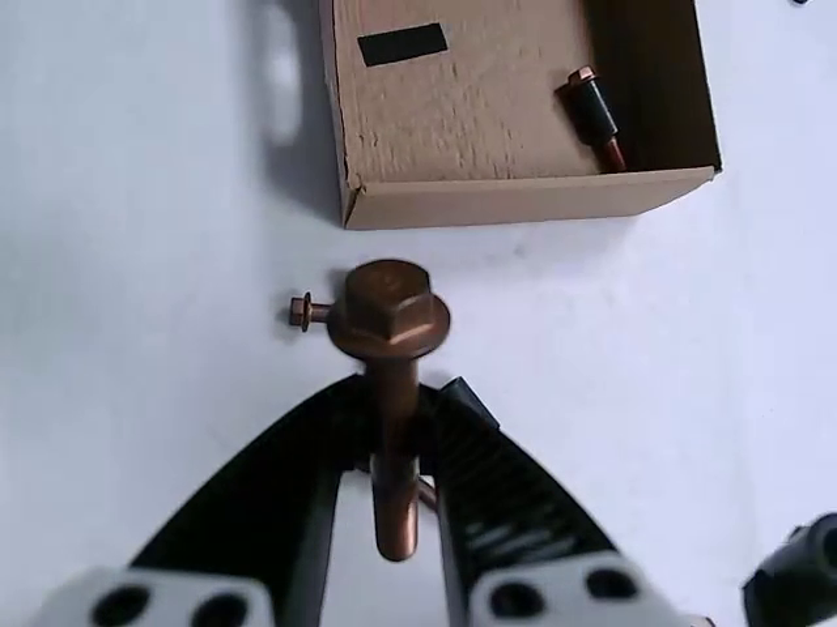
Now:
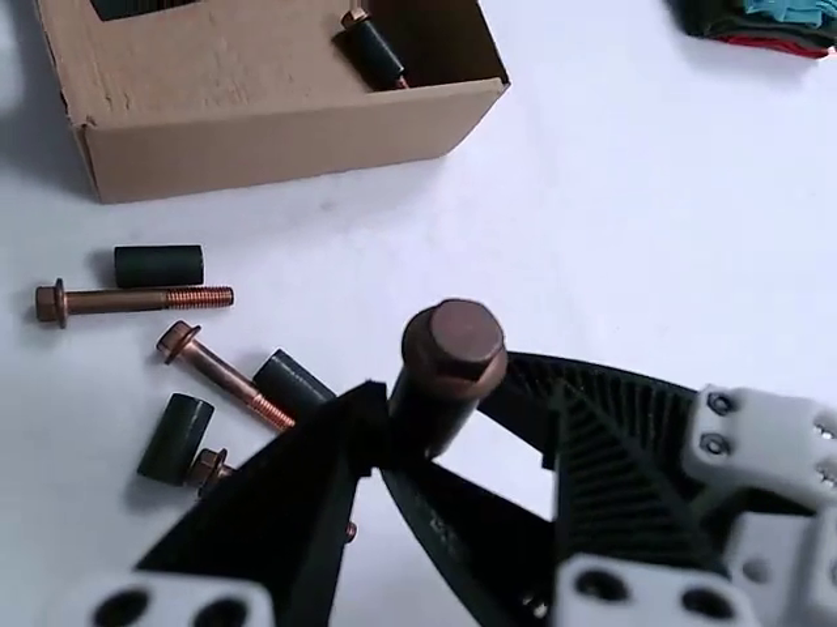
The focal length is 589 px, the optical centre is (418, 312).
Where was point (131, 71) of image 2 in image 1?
[382, 113]
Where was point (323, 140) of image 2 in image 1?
[535, 204]
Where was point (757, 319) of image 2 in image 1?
out of view
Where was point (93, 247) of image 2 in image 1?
[331, 265]
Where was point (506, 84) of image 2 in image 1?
[718, 170]
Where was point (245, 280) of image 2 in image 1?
hidden
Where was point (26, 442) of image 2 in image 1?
[264, 413]
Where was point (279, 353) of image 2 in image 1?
[459, 380]
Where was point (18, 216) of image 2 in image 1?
[282, 231]
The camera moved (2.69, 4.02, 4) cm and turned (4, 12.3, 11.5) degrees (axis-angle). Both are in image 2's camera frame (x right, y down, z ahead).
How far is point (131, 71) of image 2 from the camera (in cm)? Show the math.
In image 1: (382, 113)
Lens distortion: small
Without the rotation = (382, 113) rotated by (-4, -12.3, -11.5) degrees = (218, 174)
Parallax in y = 174 − 71 = 103 px
Pixels from centre = 174 − 312 = -138 px
Depth = (focal length × move down − pixels from centre × move ahead) / parallax = (589 × 4.02 − (-138) × 4) / 103 = (2367.78 − (-552)) / 103 = 2919.78 / 103 = 28.3 cm
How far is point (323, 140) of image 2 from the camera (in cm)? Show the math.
In image 1: (535, 204)
Lens distortion: small
Without the rotation = (535, 204) rotated by (-4, -12.3, -11.5) degrees = (388, 239)
Parallax in y = 239 − 140 = 99 px
Pixels from centre = 239 − 312 = -73 px
Depth = (focal length × move down − pixels from centre × move ahead) / parallax = (589 × 4.02 − (-73) × 4) / 99 = (2367.78 − (-292)) / 99 = 2659.78 / 99 = 26.9 cm
